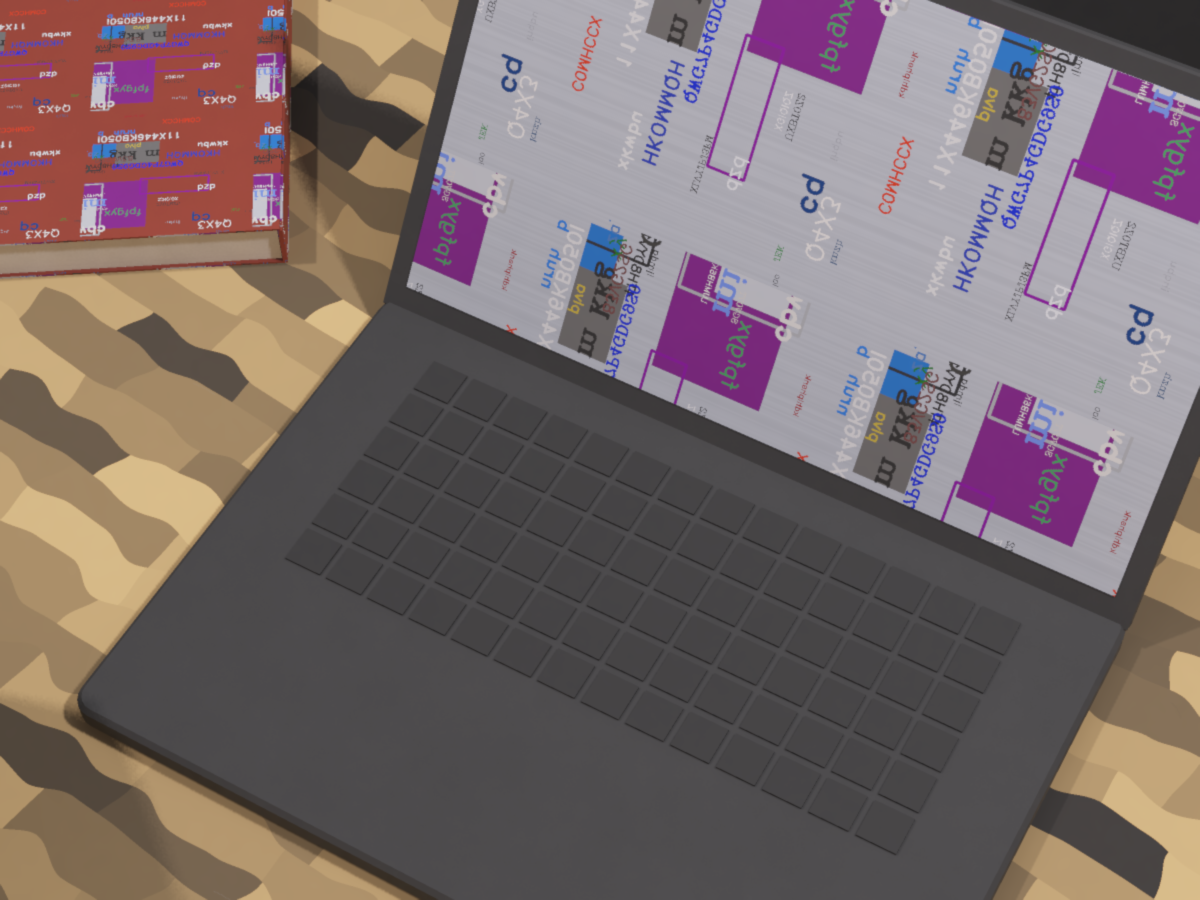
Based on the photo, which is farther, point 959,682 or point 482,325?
point 482,325

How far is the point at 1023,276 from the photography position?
0.91 metres

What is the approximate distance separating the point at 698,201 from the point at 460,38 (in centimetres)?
11.9

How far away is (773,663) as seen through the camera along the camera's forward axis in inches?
36.25

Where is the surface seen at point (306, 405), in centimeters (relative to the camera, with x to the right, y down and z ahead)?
(-12.0, -1.8, 99.5)

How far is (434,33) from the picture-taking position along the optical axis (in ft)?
3.73

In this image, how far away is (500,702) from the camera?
912mm

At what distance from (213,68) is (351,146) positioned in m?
0.07

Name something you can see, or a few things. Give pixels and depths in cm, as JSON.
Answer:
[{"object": "laptop", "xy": [713, 463], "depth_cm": 97.5}]

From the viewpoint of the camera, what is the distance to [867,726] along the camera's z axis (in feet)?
2.96

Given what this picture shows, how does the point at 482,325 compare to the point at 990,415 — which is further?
the point at 482,325

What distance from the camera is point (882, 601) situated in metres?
0.94

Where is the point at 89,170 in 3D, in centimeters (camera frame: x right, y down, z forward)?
(-22.2, -12.2, 105.9)

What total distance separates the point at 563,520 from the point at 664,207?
0.13 metres

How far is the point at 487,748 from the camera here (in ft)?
2.96

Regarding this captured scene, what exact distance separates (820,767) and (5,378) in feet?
1.26

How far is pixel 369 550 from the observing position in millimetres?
953
